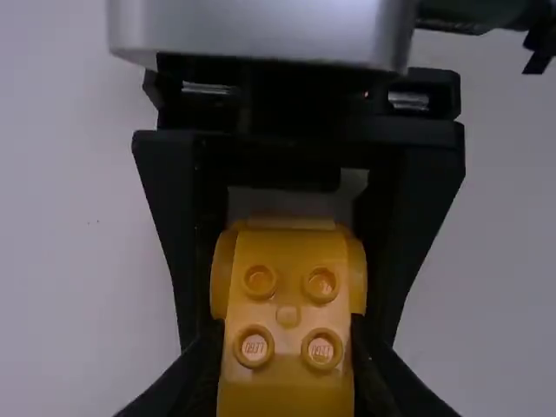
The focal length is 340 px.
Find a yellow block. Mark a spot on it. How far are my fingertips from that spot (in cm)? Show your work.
Where the fingertips would meet: pixel (287, 334), depth ≈ 9.5 cm
Yellow block: pixel (288, 280), depth ≈ 9.1 cm
Forward = object depth − fingertip depth = 9.1 − 9.5 = -0.4 cm
Right of the fingertips ≈ 0.0 cm
Down from the fingertips ≈ -1.6 cm
Total distance = √(forward² + right² + down²) = √((-0.4)² + 0.0² + (-1.6)²) = 1.6 cm
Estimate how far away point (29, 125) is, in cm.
18.8
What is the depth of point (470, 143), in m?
0.194
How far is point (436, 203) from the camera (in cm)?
9.7
